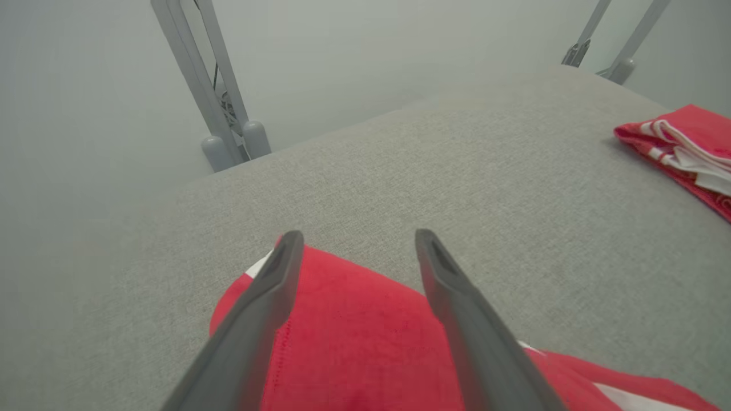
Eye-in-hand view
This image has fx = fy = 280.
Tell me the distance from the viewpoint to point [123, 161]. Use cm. 44.3 cm
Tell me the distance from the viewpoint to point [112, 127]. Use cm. 40.1 cm
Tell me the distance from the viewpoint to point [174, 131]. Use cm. 45.4 cm
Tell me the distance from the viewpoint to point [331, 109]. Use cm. 59.7 cm
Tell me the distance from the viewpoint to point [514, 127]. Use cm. 31.6 cm
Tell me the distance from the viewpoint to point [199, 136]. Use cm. 48.4 cm
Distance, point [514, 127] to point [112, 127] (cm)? 54.9 cm
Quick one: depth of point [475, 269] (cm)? 19.2 cm
